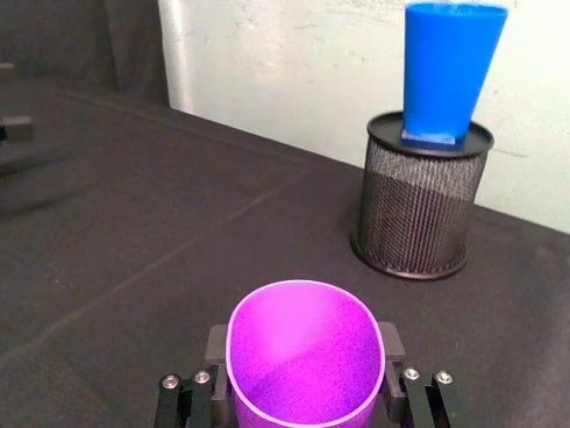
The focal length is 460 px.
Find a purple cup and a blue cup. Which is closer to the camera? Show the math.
Purple cup: at (305, 344), depth ≈ 17.1 cm
Blue cup: at (451, 37), depth ≈ 27.2 cm
Compare the depths: 17.1 < 27.2
Answer: purple cup
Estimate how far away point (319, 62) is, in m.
0.796
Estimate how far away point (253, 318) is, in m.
0.164
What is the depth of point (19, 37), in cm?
77.3
